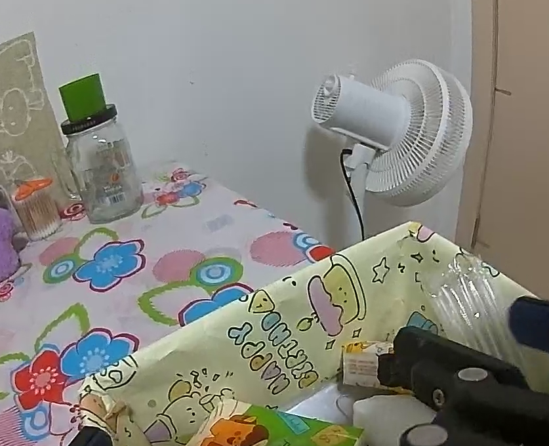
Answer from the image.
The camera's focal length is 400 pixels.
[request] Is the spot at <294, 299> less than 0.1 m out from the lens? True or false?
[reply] False
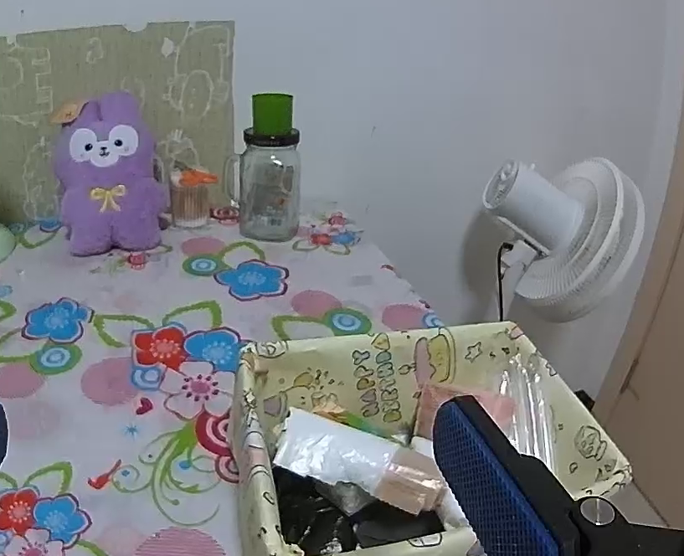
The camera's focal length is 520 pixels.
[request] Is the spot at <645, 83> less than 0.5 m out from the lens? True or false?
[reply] False
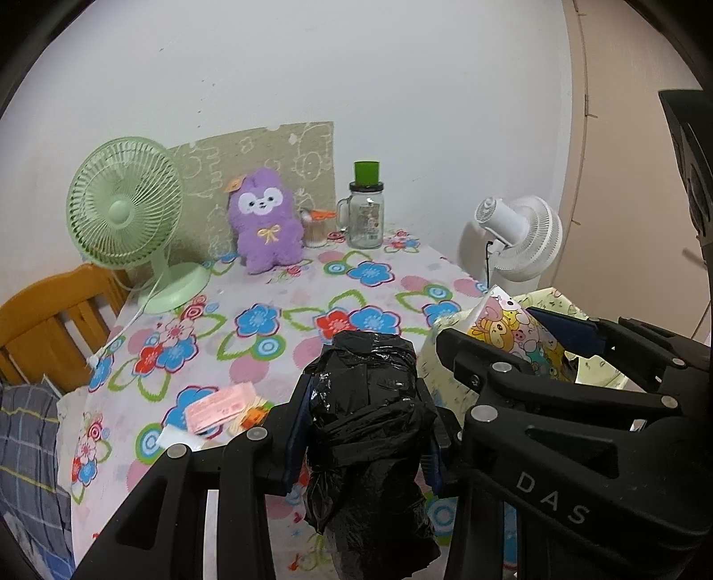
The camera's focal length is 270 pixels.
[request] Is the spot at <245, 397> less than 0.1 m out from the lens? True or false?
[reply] False
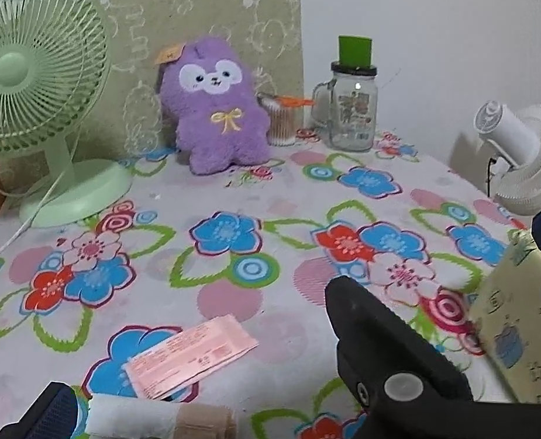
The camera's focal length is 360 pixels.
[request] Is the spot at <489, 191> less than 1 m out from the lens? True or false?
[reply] True
